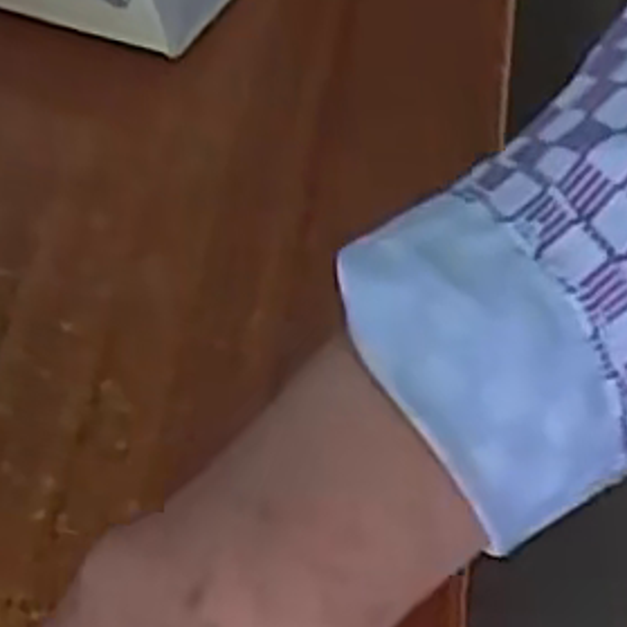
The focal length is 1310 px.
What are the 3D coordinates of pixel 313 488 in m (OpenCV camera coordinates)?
(0.000, 0.035, 0.258)

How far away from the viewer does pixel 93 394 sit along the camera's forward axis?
41.3cm

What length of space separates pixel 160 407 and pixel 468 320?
0.158 meters

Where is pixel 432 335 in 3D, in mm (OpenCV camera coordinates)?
(25, 5, 270)

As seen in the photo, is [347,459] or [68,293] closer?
[347,459]

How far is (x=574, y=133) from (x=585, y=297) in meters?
0.040

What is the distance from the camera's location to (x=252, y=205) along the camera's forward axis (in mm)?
466

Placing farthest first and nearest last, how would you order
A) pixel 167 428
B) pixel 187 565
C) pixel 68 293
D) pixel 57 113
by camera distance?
pixel 57 113
pixel 68 293
pixel 167 428
pixel 187 565

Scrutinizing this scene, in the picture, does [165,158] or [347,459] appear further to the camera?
[165,158]

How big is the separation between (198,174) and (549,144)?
0.200 m

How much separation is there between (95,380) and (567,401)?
186 mm

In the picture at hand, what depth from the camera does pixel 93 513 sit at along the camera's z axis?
0.383m

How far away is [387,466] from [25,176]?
25.8 cm

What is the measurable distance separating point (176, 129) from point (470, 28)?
15.8 centimetres

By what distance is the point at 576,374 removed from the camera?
27.4cm

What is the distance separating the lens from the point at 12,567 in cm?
37.5

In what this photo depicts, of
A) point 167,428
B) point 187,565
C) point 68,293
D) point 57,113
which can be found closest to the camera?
point 187,565

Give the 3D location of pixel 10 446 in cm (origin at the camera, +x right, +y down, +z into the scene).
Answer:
(-9.3, 4.1, 40.3)

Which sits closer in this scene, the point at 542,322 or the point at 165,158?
the point at 542,322

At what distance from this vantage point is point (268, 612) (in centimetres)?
25.3

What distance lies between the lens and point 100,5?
19.92 inches

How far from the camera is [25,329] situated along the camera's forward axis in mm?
434

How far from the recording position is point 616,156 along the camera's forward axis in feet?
0.919
